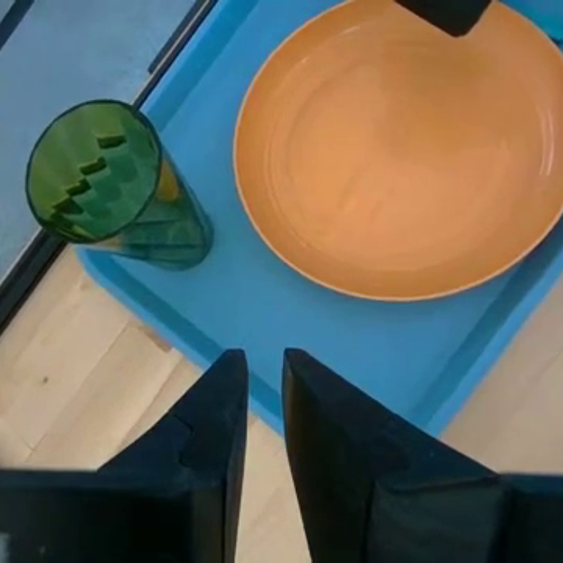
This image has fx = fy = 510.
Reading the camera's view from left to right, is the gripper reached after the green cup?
yes

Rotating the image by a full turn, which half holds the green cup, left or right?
left

